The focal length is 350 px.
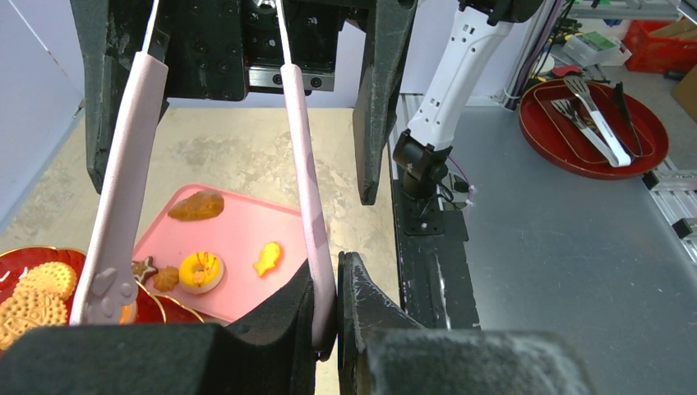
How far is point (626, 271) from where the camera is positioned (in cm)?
59.3

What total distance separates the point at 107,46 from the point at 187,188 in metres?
0.61

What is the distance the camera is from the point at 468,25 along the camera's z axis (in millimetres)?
438

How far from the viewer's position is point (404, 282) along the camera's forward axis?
57.7 cm

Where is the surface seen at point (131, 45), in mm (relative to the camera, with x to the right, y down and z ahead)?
(-86, -60, 134)

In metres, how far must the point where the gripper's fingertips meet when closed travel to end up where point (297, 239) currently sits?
0.48

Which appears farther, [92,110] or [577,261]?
[577,261]

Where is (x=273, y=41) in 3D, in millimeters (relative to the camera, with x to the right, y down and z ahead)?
(-43, -84, 187)

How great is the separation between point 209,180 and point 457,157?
0.51m

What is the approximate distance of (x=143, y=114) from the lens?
126 mm

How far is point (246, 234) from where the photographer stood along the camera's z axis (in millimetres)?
626

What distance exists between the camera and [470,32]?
17.30 inches

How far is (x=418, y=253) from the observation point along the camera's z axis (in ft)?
1.99

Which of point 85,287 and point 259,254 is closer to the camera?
point 85,287

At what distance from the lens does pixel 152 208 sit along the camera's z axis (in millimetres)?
659

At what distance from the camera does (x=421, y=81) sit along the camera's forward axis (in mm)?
838

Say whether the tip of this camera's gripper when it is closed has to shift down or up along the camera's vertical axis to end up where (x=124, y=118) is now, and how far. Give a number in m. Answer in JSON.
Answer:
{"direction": "up", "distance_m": 0.053}

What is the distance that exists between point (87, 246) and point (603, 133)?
100.0 cm

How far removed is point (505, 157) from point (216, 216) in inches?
23.30

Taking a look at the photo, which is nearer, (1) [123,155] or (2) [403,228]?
(1) [123,155]

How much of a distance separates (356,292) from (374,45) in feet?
0.30

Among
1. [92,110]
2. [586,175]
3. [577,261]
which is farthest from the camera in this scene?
[586,175]

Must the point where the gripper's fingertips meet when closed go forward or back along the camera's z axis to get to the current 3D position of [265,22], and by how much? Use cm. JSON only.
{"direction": "forward", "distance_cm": 2.7}

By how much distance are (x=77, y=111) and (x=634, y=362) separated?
119.3cm

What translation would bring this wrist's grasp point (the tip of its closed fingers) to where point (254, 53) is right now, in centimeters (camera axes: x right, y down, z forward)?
(-4.6, -10.4, 4.1)

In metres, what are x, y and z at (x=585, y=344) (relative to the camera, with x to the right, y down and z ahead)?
(0.347, 0.214, 0.522)

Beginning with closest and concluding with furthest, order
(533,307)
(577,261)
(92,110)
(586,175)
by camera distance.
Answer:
(92,110), (533,307), (577,261), (586,175)
